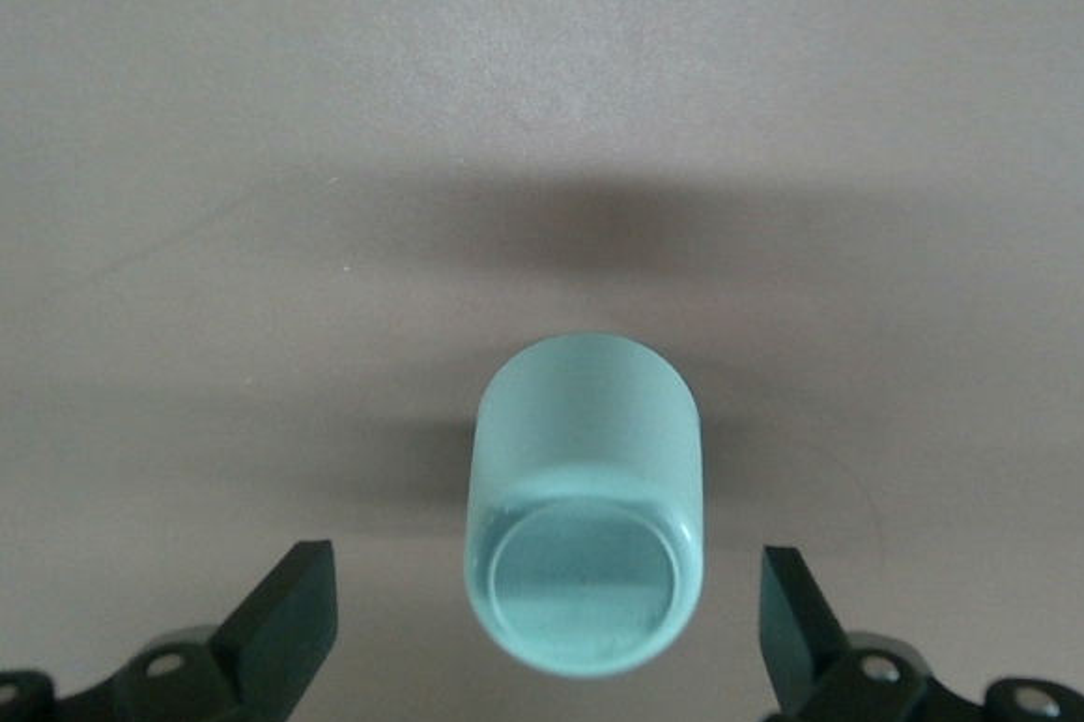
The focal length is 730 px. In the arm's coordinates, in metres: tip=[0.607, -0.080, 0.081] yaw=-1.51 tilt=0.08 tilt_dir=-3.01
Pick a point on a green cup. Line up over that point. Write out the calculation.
Green cup: at (587, 502)
Going straight down, the gripper lands at: (555, 557)
Error right in the picture: about 0.008 m
Error up in the picture: about 0.014 m
Picture right, in the arm's axes = (cos(yaw), sin(yaw)) = (cos(-1.51), sin(-1.51)) = (0.061, -0.998)
Picture up, in the arm's axes = (-sin(yaw), cos(yaw)) = (0.998, 0.061)
Move = error right * picture right + error up * picture up = 0.008 * (0.061, -0.998) + 0.014 * (0.998, 0.061) = (0.014, -0.007) m
Target = tip + move = (0.607, -0.080) + (0.014, -0.007) = (0.621, -0.087) m
Length of the move = sqrt(0.014^2 + (-0.007)^2) = 0.016 m
Lined up to begin with (within 0.02 m)? 0.016 < 0.02, so yes
